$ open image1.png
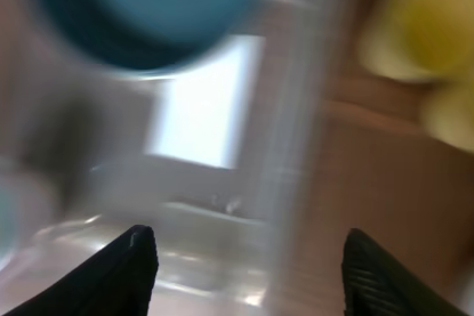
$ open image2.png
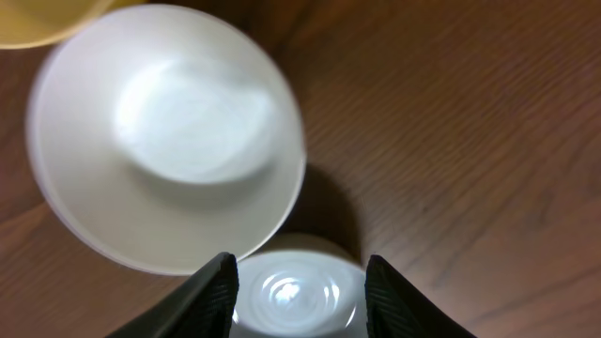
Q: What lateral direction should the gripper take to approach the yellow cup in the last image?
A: Left
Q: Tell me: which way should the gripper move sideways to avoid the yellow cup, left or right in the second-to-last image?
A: Left
